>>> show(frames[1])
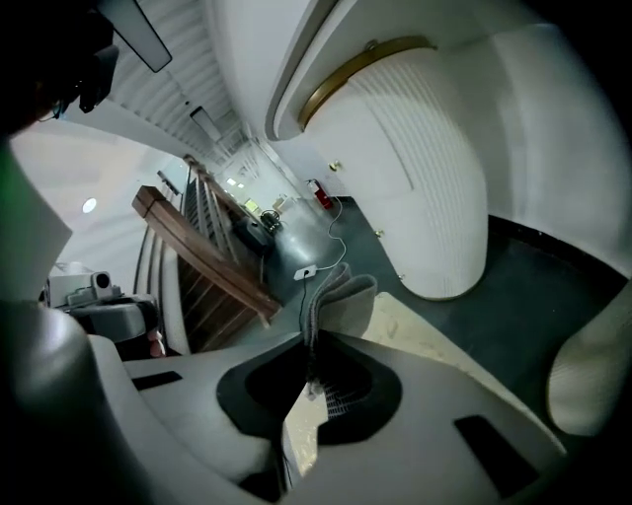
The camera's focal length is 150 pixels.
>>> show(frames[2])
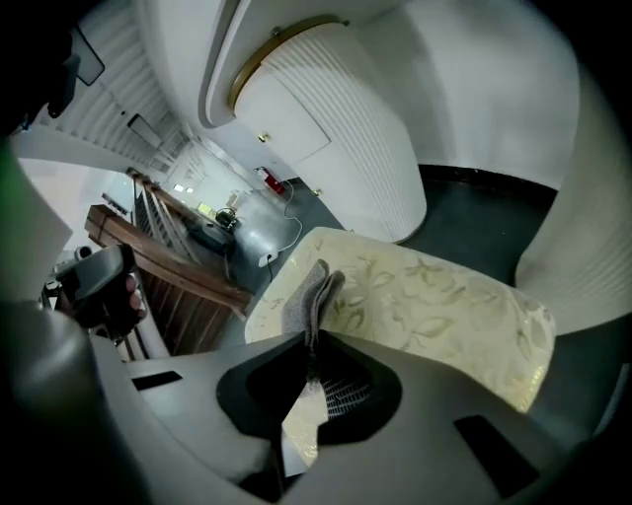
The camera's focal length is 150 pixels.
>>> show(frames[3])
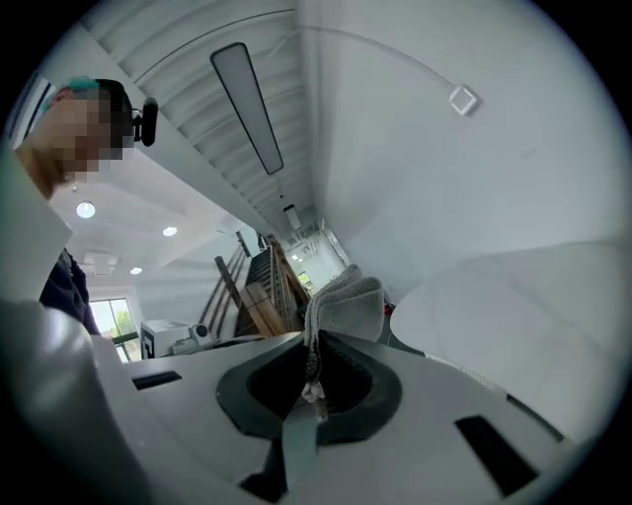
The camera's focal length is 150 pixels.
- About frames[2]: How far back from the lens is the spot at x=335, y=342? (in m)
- approximately 0.087 m
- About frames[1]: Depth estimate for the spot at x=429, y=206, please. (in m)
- approximately 0.252 m
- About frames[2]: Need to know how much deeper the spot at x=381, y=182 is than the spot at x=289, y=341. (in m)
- approximately 0.283 m
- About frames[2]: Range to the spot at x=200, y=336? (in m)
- approximately 1.112 m
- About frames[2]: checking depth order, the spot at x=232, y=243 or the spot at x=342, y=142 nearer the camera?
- the spot at x=342, y=142
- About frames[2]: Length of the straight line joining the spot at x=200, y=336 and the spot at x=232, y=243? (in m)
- approximately 1.474 m
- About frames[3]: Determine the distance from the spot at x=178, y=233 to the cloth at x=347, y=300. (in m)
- approximately 3.813 m
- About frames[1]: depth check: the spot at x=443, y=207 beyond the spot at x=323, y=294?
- yes
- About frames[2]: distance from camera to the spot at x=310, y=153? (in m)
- approximately 0.326 m
